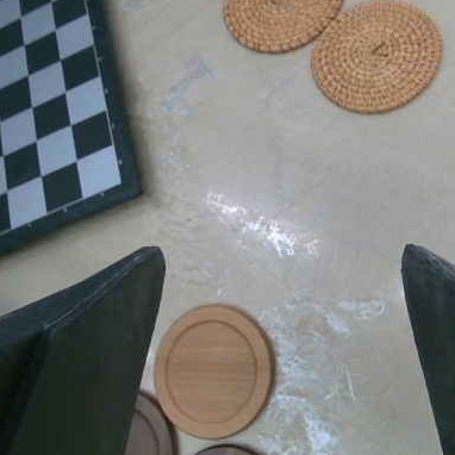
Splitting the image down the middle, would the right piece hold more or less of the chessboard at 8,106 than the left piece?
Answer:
less
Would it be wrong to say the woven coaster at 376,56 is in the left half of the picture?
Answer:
yes
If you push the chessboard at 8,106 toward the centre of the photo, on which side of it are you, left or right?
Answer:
left
